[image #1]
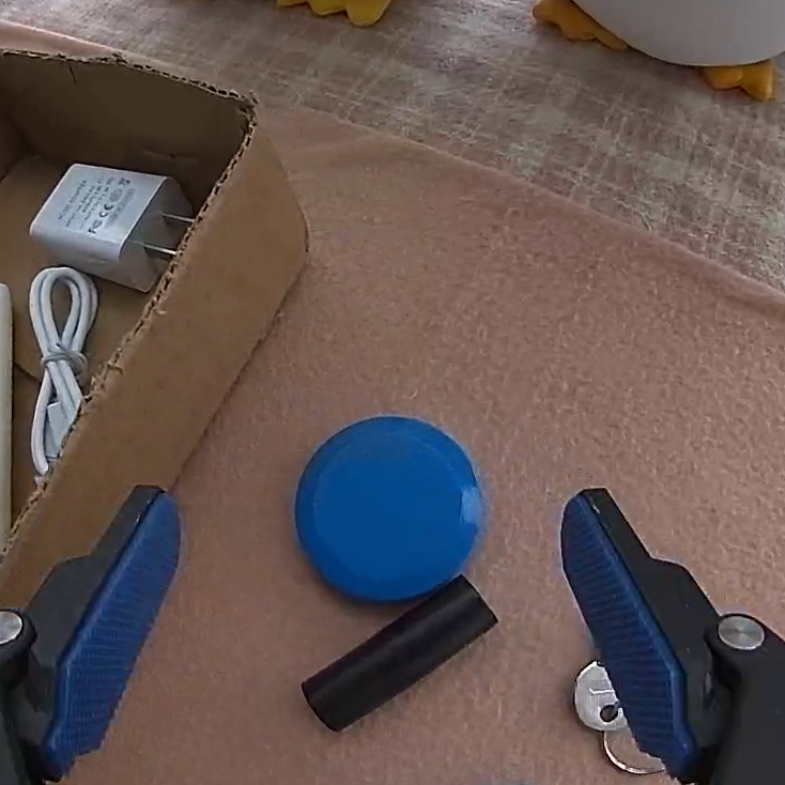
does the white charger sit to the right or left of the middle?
Left.
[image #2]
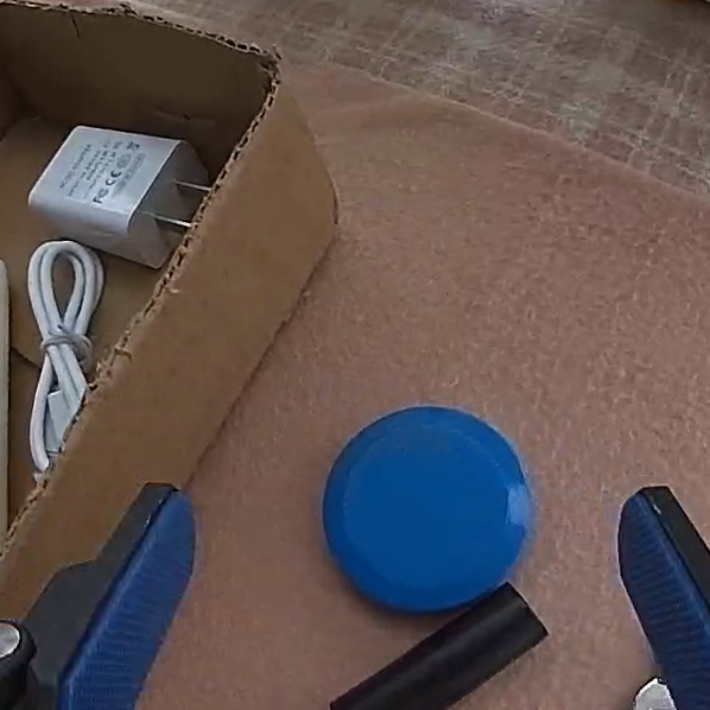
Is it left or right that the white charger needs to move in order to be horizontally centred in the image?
Right.
